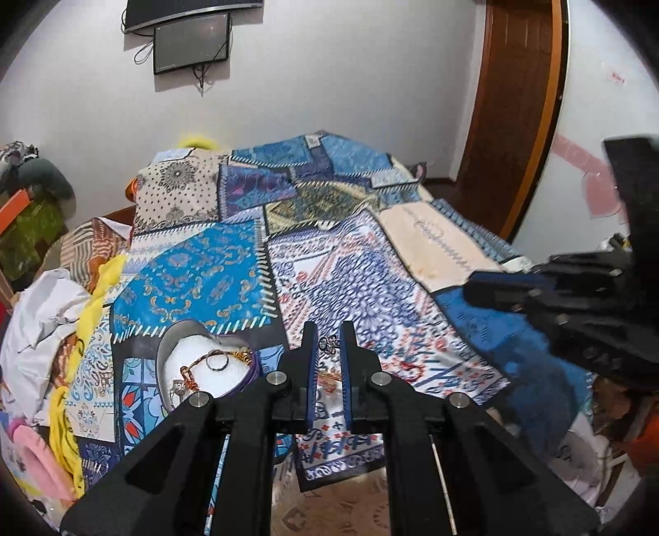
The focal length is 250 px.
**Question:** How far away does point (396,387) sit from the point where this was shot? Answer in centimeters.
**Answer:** 7.5 cm.

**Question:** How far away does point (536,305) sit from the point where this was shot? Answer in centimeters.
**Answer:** 9.5 cm.

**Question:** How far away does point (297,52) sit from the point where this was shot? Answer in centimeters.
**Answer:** 102.9 cm.

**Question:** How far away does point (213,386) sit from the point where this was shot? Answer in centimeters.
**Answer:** 18.7 cm.

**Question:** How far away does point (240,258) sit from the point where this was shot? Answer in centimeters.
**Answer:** 33.8 cm.

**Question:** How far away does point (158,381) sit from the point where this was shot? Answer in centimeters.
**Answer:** 16.7 cm.

